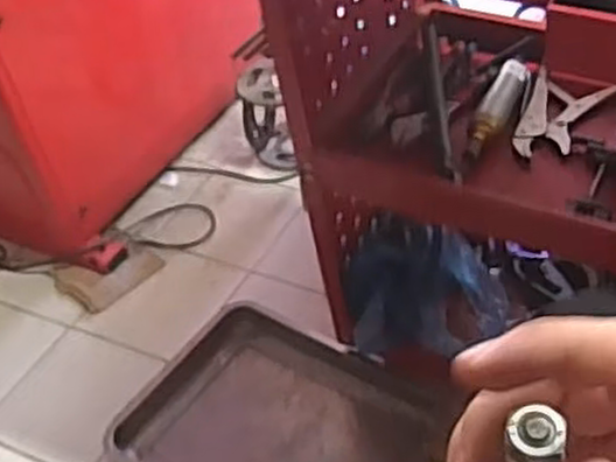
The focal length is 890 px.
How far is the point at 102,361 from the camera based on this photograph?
4.524 feet

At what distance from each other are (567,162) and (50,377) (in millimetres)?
817

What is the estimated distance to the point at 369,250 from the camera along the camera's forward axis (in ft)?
3.84

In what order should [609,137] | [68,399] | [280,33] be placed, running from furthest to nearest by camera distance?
[68,399]
[609,137]
[280,33]

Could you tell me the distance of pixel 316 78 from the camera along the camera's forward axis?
995 mm

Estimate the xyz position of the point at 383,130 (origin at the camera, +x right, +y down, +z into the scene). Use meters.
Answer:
(0.091, -0.122, 1.065)

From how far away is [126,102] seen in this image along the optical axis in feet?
5.62

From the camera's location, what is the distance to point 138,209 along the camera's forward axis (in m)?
1.55

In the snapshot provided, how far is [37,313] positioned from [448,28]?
767 mm

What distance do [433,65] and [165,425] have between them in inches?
23.69

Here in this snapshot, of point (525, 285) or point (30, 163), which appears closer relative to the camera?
point (525, 285)

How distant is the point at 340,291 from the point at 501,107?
320 mm

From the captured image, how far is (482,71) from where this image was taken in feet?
3.53

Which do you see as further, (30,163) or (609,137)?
(30,163)

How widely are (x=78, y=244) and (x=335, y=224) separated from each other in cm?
52.5

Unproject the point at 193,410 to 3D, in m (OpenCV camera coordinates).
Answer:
(-0.152, 0.243, 1.266)

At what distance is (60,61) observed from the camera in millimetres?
1637

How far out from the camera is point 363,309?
1.16 metres

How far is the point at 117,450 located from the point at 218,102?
753mm

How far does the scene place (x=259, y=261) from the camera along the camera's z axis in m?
1.44

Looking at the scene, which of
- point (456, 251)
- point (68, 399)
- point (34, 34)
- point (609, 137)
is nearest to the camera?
point (609, 137)

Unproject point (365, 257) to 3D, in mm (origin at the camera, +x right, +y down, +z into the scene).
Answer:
(77, 34, 1173)
